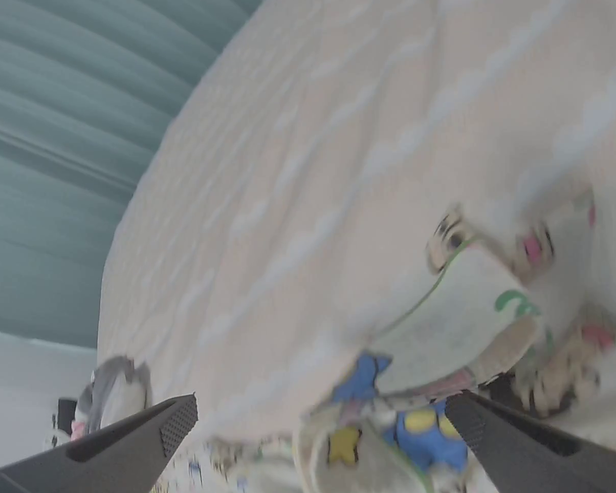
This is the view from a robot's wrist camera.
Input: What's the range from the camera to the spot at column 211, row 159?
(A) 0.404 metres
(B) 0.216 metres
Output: (A) 0.404 metres
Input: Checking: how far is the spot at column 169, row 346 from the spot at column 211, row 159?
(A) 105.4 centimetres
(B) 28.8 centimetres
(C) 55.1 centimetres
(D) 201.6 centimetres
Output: (B) 28.8 centimetres
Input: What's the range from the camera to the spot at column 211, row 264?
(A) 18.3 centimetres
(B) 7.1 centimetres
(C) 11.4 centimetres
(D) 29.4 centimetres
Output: (D) 29.4 centimetres
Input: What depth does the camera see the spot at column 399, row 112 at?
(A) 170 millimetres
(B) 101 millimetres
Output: (A) 170 millimetres
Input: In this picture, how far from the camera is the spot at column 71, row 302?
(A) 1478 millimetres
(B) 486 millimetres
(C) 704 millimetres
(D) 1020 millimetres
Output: (A) 1478 millimetres
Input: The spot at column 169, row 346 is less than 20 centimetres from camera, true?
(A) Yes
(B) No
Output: (B) No
